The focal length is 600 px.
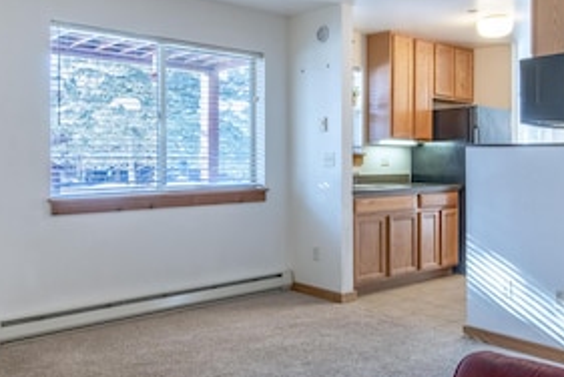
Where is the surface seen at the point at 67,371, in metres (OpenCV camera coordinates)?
(-1.14, 0.97, 3.28)

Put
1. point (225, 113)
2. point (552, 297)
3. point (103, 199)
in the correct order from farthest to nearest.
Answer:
1. point (225, 113)
2. point (103, 199)
3. point (552, 297)

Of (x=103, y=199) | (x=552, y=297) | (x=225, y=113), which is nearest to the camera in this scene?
(x=552, y=297)

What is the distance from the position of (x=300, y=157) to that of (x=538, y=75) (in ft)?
7.01

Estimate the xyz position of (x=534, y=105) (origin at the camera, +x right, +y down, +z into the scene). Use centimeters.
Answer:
(154, -51, 360)

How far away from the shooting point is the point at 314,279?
16.5 ft

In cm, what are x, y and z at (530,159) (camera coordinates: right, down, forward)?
(149, -18, 355)

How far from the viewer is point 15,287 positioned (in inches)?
149

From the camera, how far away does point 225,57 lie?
4801 millimetres

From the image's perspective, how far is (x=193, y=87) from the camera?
4616 millimetres

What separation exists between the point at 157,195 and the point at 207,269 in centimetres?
75

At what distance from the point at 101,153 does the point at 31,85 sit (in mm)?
638

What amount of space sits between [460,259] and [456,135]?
1238mm

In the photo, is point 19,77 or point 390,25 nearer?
point 19,77

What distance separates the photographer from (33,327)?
3.83m

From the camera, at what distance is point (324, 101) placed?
4.85 metres

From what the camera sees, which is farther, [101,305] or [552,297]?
[101,305]

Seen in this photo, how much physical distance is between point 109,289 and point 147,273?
302 mm

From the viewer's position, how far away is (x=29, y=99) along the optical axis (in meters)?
3.80

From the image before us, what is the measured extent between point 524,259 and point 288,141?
7.51 feet

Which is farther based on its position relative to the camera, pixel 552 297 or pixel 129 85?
pixel 129 85

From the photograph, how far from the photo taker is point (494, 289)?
377 cm

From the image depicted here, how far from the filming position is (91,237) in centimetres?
410
